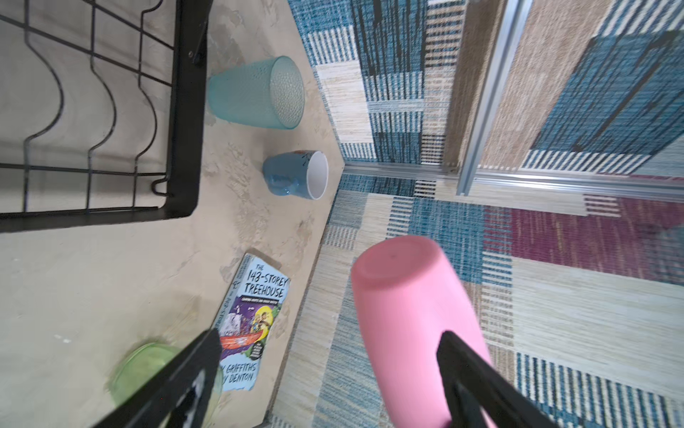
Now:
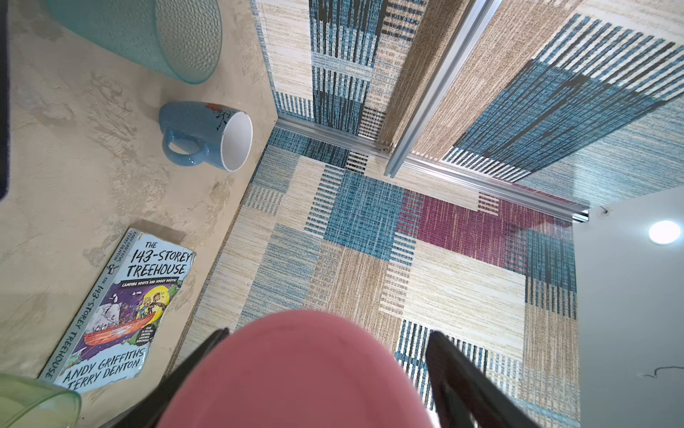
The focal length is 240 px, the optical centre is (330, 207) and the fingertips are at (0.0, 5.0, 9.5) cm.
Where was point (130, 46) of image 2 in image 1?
[254, 113]
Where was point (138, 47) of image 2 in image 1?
[259, 112]
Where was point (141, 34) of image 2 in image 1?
[262, 102]
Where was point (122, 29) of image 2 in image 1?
[250, 104]
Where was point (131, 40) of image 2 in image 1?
[256, 108]
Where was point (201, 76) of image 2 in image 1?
[294, 124]
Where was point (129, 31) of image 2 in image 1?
[254, 104]
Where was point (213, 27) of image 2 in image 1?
[298, 93]
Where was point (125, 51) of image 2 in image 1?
[250, 119]
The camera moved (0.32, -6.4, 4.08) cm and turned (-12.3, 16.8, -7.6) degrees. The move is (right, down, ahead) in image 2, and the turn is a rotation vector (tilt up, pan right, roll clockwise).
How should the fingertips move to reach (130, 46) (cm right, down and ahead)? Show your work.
Same point in image 1: (254, 113)
Lens distortion: small
Corrected for the turn = (254, 113) rotated by (12.3, -16.8, 7.6) degrees = (170, 7)
Parallax in x = 170 - 130 = 40 px
Pixels from centre = 170 - 330 = -160 px
Depth = (focal length × move right - pixels from centre × move ahead) / parallax = (240 × 0.32 - (-160) × 4.08) / 40 = (76.8 - (-652.8)) / 40 = 729.6 / 40 = 18.2 cm
Right of the camera ≈ -15.2 cm
Down from the camera ≈ -11.5 cm
From the fingertips = (right, down, depth) - fingertips = (-15.2, -11.5, 18.2) - (0.0, 5.0, 9.5) = (-15.2, -16.5, 8.7) cm
If I closed now, would that point be between the fingertips? no
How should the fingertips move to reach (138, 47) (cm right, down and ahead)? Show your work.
Same point in image 1: (259, 112)
Lens distortion: small
Corrected for the turn = (259, 112) rotated by (12.3, -16.8, 7.6) degrees = (178, 7)
Parallax in x = 178 - 138 = 40 px
Pixels from centre = 178 - 330 = -152 px
Depth = (focal length × move right - pixels from centre × move ahead) / parallax = (240 × 0.32 - (-152) × 4.08) / 40 = (76.8 - (-620.16)) / 40 = 696.96 / 40 = 17.4 cm
Right of the camera ≈ -14.0 cm
Down from the camera ≈ -10.9 cm
From the fingertips = (right, down, depth) - fingertips = (-14.0, -10.9, 17.4) - (0.0, 5.0, 9.5) = (-14.0, -15.9, 7.9) cm
If I closed now, would that point be between the fingertips? no
